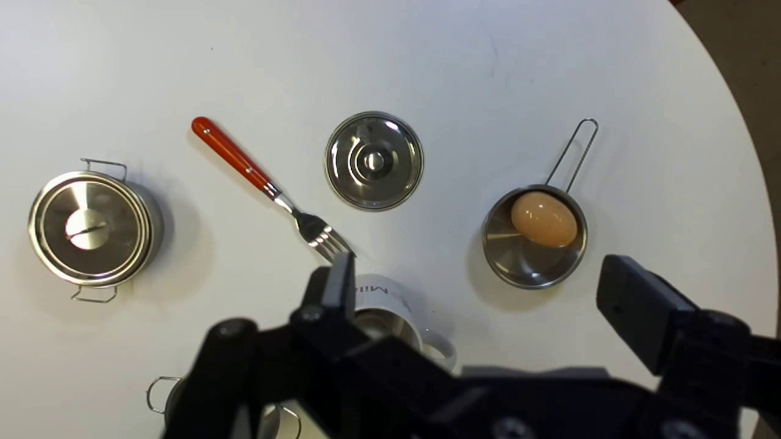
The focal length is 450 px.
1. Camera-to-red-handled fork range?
40.7 cm
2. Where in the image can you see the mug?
(379, 294)
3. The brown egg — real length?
6.2 cm
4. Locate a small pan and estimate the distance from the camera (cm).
(531, 269), 42.4 cm
